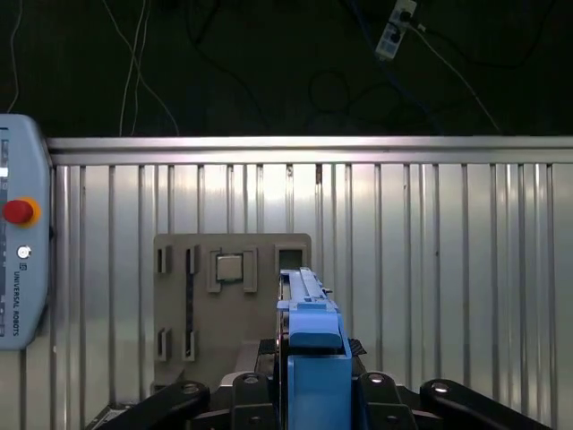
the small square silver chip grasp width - 0.033 metres
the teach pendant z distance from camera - 0.439 metres
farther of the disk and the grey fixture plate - The grey fixture plate
